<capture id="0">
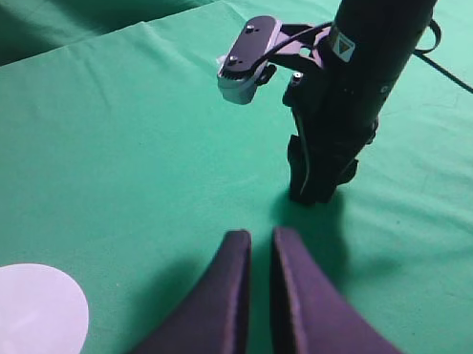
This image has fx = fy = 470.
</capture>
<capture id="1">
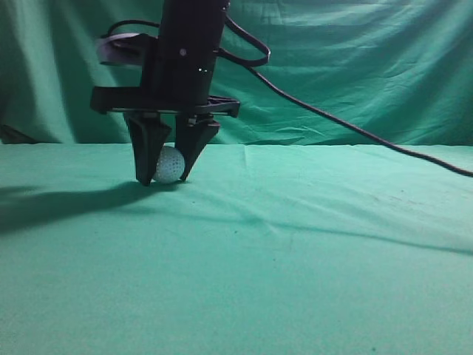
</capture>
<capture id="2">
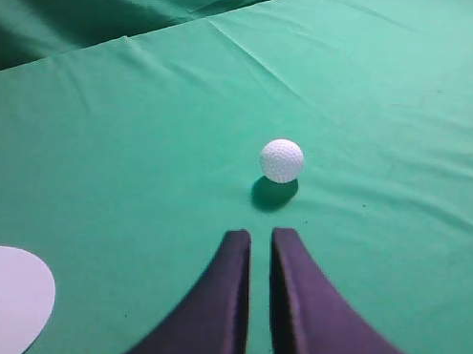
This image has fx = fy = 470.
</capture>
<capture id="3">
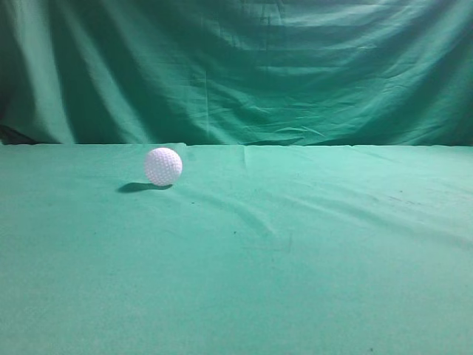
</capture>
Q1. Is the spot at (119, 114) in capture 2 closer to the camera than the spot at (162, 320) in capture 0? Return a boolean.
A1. False

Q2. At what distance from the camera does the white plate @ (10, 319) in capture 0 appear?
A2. 36.2 centimeters.

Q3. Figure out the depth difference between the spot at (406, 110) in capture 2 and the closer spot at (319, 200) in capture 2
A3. 9.1 centimeters.

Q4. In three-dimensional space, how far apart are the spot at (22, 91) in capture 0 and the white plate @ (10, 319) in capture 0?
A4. 31.8 centimeters.

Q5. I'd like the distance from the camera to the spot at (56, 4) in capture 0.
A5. 63.6 centimeters.

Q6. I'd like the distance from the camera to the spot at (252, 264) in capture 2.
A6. 36.5 centimeters.

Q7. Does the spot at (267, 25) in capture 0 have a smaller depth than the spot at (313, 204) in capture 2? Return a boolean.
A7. True

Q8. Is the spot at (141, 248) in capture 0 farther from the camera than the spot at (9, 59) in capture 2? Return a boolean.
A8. False

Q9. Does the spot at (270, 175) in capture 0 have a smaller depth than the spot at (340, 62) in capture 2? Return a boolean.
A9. True

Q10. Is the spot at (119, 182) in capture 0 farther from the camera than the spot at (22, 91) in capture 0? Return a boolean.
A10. False

